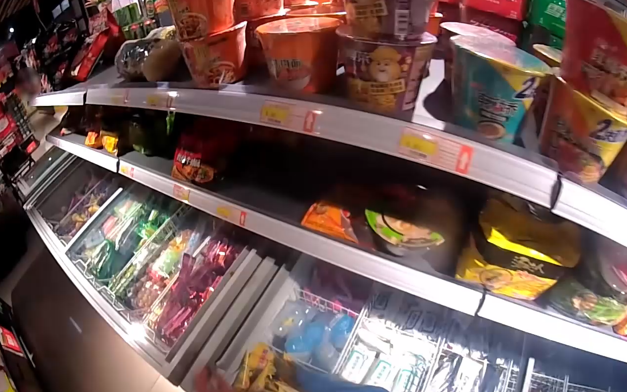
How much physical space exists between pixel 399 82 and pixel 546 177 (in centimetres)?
23.0

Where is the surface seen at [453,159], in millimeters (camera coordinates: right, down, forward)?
(177, -49, 355)

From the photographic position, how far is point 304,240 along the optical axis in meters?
0.637

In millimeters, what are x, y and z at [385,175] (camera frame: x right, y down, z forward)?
(173, -50, 716)

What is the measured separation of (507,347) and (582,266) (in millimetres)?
621

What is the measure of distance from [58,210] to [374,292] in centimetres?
210.7

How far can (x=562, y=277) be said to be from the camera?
416 mm

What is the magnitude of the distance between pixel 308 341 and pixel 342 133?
2.783 ft

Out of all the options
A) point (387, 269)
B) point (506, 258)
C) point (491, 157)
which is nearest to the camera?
point (491, 157)

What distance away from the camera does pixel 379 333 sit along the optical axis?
3.156ft

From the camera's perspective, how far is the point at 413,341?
939mm

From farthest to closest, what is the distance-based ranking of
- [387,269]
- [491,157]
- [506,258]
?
[387,269] > [506,258] > [491,157]

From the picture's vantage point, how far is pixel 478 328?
88.0 centimetres

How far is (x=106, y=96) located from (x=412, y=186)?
0.842 metres

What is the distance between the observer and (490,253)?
0.433 metres

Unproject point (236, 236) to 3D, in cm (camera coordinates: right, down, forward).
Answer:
(-31.7, 16.4, 120.9)

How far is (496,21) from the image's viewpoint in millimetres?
675

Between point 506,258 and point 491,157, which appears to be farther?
point 506,258

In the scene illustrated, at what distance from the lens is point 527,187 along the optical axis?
31.9 cm

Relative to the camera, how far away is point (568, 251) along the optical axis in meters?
0.389

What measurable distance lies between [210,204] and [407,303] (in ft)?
2.624
